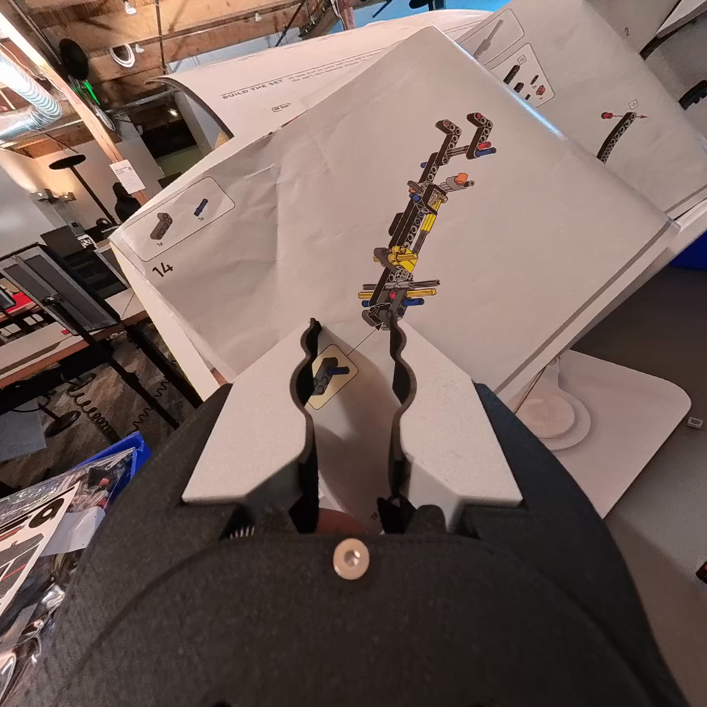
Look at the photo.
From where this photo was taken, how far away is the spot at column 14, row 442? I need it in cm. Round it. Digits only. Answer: 180
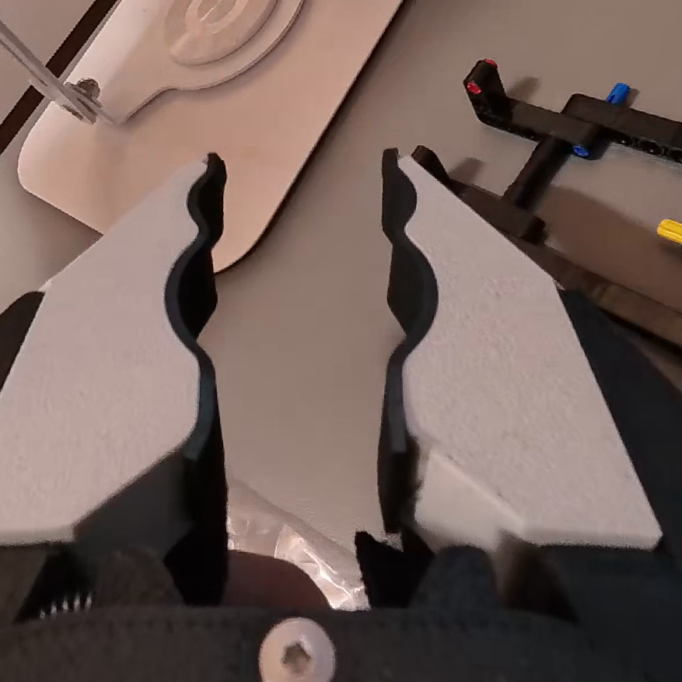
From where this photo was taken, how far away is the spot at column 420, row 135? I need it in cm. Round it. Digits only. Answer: 21
